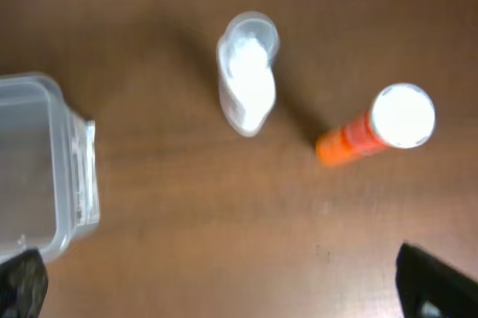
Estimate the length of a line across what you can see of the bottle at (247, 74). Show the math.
True span: about 3.6 cm
Edge pixels: (219, 74), (271, 74)
Span in the image = 271 - 219 = 52 px
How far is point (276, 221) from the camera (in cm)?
31.8
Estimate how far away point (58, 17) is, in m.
0.362
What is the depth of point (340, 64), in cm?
34.1
